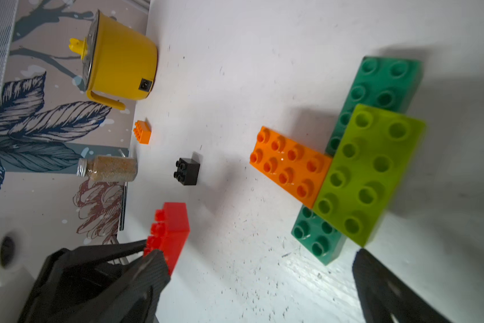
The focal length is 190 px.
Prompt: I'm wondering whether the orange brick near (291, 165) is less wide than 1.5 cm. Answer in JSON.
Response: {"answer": false}

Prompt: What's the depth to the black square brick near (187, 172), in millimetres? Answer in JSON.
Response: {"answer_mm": 276}

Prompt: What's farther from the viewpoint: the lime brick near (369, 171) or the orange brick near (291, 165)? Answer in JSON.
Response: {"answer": "orange brick"}

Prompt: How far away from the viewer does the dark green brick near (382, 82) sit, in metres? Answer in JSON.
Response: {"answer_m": 0.114}

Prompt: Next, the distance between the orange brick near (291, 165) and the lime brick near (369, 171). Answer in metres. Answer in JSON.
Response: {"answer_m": 0.049}

